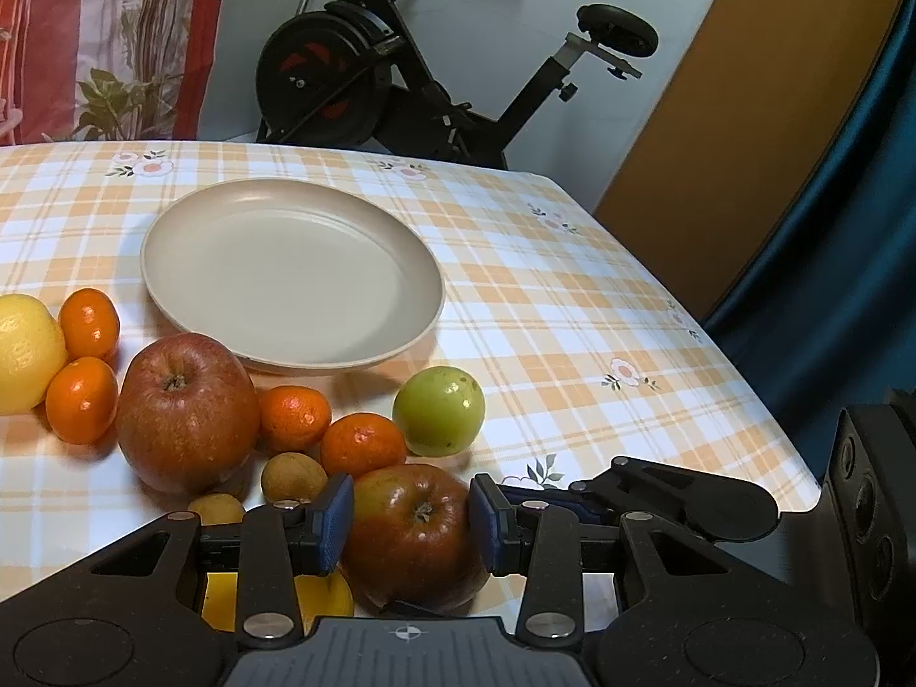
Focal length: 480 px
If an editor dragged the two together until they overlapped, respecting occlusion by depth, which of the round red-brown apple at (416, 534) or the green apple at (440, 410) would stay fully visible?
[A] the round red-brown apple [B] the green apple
[A]
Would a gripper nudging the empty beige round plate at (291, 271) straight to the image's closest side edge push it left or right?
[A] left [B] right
[A]
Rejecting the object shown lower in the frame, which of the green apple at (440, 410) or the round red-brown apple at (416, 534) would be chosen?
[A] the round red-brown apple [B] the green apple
[B]
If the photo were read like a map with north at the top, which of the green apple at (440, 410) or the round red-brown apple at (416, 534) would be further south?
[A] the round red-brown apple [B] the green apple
[A]
